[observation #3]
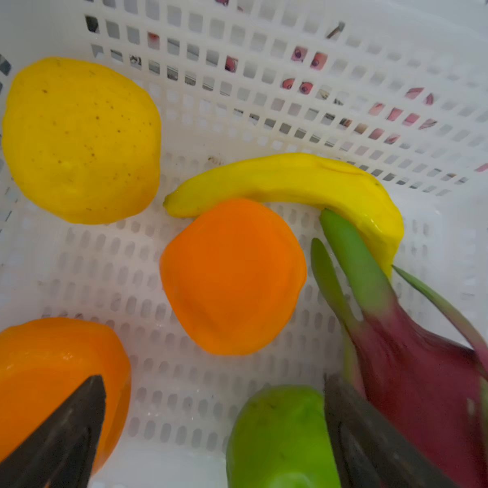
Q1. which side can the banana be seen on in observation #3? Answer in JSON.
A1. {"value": "right"}

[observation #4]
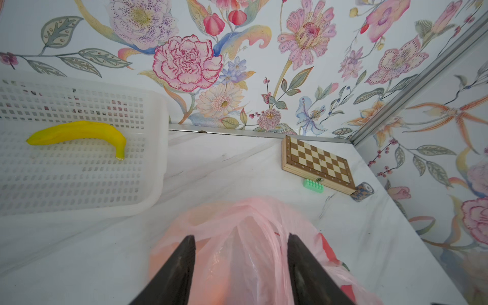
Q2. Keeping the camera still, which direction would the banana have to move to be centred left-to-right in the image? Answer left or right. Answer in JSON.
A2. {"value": "right"}

